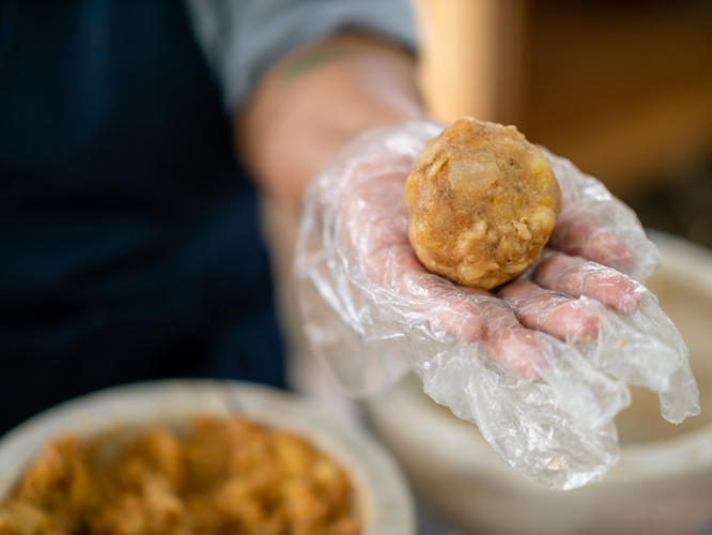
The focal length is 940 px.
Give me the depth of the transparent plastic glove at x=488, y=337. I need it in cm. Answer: Looks like 28.8cm.
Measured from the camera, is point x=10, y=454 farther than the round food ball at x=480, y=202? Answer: yes
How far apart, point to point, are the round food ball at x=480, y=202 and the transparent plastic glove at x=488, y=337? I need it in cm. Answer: Just about 4.8cm.
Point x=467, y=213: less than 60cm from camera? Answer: yes
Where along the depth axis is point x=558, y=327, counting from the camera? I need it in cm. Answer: Estimated at 28.5cm.
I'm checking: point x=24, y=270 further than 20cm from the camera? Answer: yes
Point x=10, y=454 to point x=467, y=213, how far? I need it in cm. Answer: Straight line: 21.8cm.
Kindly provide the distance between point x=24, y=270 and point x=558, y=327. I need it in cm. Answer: roughly 28.1cm
